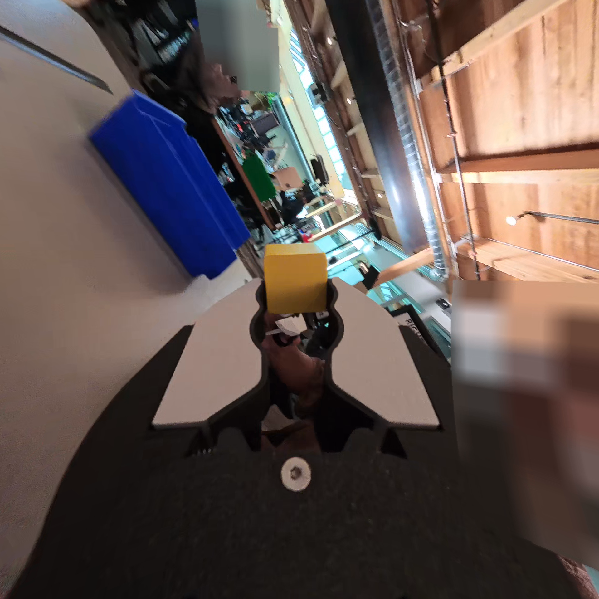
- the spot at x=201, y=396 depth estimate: 0.2ft
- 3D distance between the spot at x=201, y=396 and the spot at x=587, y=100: 11.8ft
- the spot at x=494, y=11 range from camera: 8.0ft
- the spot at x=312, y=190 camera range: 11.4ft
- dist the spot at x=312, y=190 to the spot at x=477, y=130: 7.4ft
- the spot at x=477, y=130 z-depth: 10.8ft
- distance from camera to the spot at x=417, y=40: 10.6ft
